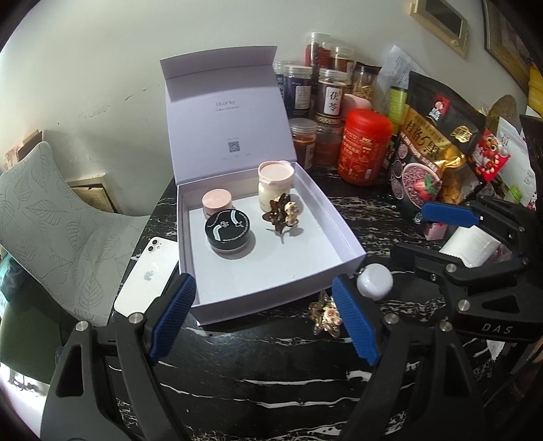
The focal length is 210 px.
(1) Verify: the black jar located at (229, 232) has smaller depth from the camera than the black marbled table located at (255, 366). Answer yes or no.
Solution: no
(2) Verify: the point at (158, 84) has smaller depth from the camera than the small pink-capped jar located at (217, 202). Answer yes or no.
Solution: no
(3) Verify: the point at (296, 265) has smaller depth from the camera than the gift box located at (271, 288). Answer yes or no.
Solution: no
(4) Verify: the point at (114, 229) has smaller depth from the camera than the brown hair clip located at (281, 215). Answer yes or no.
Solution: no
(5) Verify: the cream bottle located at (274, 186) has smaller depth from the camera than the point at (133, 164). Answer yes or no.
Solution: yes
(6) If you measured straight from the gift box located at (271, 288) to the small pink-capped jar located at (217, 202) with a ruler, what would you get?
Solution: around 0.18 m
